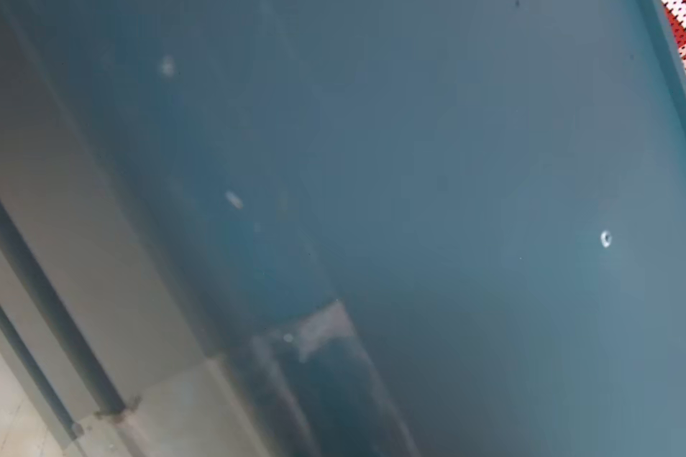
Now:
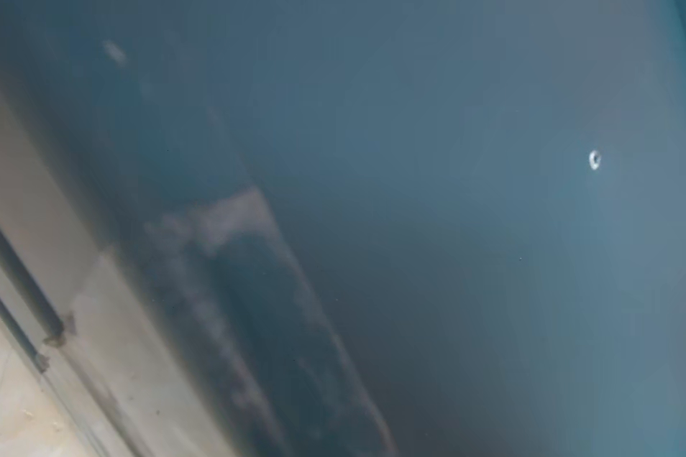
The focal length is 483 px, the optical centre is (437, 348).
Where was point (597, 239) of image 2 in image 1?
[614, 265]
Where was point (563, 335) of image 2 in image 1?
[591, 348]
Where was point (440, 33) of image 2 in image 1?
[482, 98]
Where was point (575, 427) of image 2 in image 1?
[606, 429]
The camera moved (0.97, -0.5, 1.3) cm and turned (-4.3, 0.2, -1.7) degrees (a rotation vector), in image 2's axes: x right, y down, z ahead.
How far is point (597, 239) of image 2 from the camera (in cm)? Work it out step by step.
Same point in image 1: (614, 265)
Lens distortion: small, but non-square pixels can throw off triangulation
Depth ≈ 11.1 cm
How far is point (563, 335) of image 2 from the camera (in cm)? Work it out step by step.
Same point in image 1: (591, 348)
Lens distortion: small
With the camera's turn undone = (591, 348) rotated by (4.3, -0.2, 1.7) degrees = (590, 316)
Disparity in x = 590 - 563 = 27 px
Pixels from centre = 590 - 437 = 153 px
Depth = (focal length × move right - pixels from centre × move ahead) / disparity = (483 × 0.97 - 153 × 1.3) / 27 = (468.51 - 198.9) / 27 = 269.61 / 27 = 10.0 cm
